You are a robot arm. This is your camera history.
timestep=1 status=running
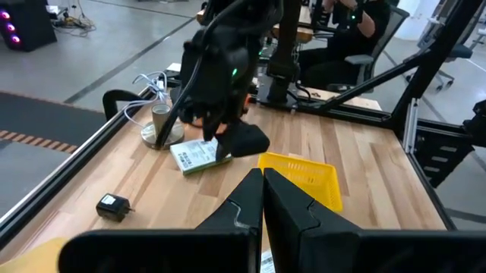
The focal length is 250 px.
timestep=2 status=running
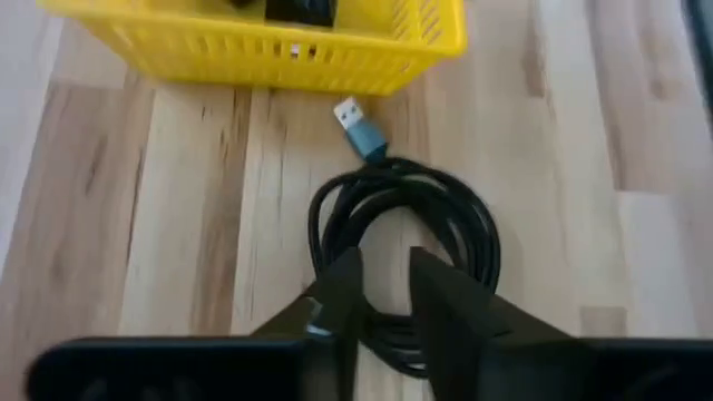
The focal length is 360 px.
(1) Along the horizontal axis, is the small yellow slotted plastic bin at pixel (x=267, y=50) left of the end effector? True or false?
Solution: true
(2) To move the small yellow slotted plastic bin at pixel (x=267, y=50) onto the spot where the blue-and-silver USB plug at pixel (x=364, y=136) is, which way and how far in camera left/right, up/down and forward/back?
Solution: 4.0 centimetres right, 2.8 centimetres down and 4.0 centimetres forward
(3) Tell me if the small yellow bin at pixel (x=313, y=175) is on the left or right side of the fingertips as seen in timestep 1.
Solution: right
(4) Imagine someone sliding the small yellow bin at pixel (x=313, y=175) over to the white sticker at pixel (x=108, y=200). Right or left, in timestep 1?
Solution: left
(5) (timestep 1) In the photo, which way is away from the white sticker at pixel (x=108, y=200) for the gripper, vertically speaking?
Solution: up
